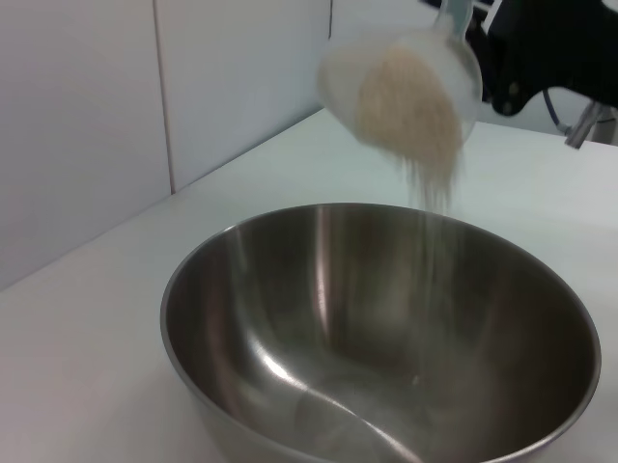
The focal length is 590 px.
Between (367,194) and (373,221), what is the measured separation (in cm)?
21.6

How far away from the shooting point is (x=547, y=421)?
285mm

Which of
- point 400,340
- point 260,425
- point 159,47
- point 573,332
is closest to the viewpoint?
point 573,332

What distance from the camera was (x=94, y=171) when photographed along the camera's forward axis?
19.79 inches

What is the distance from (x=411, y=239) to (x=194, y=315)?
0.159m

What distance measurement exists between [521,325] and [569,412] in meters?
0.089

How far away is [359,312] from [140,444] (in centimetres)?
16.6

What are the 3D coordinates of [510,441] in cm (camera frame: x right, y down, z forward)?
(11.2, 11.2, 32.1)

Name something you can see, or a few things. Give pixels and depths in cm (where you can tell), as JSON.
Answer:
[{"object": "cup", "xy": [406, 82]}, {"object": "bowl", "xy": [377, 328], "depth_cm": 40.9}]

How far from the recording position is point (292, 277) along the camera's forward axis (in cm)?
39.8

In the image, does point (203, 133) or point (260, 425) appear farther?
point (203, 133)

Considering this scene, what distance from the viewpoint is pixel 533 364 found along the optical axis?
1.062 ft

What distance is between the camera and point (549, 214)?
1.928ft

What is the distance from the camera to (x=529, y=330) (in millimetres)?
335

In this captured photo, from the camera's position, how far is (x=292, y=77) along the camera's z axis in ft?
2.563

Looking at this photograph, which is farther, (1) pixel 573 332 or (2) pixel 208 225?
(2) pixel 208 225

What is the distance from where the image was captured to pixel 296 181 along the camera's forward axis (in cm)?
64.3

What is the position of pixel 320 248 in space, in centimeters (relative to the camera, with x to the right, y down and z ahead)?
(1.2, 1.0, 40.4)
